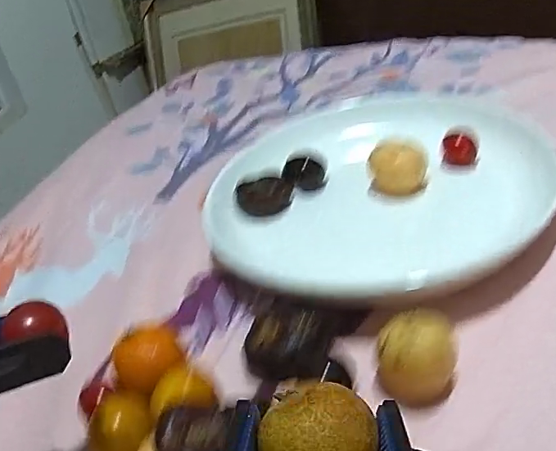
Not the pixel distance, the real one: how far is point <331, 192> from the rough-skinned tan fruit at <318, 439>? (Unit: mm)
I'd say 300 millimeters.
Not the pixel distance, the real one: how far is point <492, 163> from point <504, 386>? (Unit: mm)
I'd say 202 millimeters.
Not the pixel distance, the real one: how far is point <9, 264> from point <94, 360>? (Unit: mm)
I'd say 204 millimeters.
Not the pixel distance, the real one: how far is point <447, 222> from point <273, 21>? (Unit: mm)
I'd say 1275 millimeters.
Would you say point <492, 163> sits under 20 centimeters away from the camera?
no
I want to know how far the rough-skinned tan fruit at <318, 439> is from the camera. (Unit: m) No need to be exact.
Somewhere near 0.10 meters.
